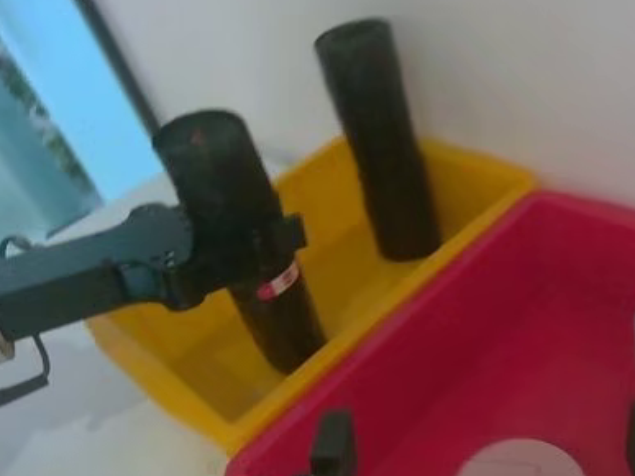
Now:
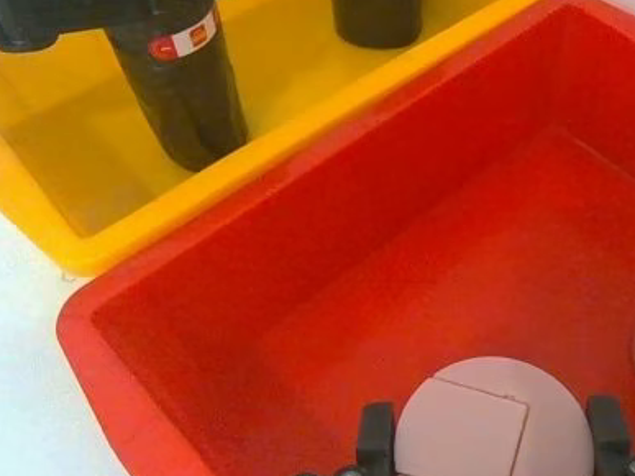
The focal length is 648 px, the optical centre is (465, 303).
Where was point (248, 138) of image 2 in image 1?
[327, 340]
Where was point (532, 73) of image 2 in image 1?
[523, 252]
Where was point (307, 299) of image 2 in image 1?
[388, 449]
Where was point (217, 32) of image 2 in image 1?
[299, 273]
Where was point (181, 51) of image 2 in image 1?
[277, 291]
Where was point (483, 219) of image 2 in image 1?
[510, 364]
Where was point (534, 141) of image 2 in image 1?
[539, 300]
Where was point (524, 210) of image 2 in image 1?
[541, 352]
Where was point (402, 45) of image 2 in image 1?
[427, 254]
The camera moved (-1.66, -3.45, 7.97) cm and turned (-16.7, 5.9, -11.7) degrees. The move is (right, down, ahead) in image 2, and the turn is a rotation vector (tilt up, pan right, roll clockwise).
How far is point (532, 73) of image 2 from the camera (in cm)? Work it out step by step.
In image 1: (523, 252)
Lens distortion: small
Without the rotation = (523, 252) rotated by (16.7, -5.9, 11.7) degrees = (488, 61)
Shift in x = 488 - 532 = -44 px
Pixels from centre = 488 - 465 = 23 px
Depth = (focal length * move right - pixels from centre * move ahead) / shift = (648 * (-1.66) - 23 * 7.97) / (-44) = (-1075.68 - 183.31) / (-44) = -1258.99 / (-44) = 28.6 cm
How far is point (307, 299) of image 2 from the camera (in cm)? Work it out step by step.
In image 1: (388, 449)
Lens distortion: small
Without the rotation = (388, 449) rotated by (16.7, -5.9, 11.7) degrees = (312, 234)
Shift in y = 234 - 299 = -65 px
Pixels from centre = 234 - 303 = -69 px
Depth = (focal length * move down - pixels from centre * move ahead) / shift = (648 * (-3.45) - (-69) * 7.97) / (-65) = (-2235.6 - (-549.93)) / (-65) = -1685.67 / (-65) = 25.9 cm
